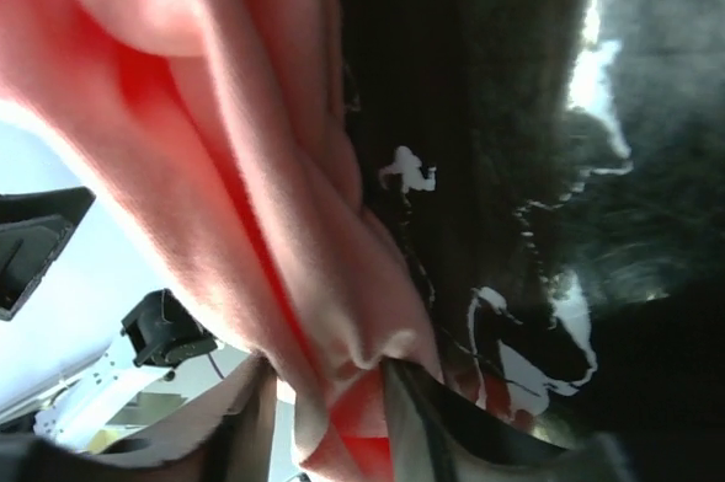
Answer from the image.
Robot, how far are your fingertips from the pink cloth near (190, 101)?
A. 3.9 centimeters
B. 8.3 centimeters
C. 17.5 centimeters
B
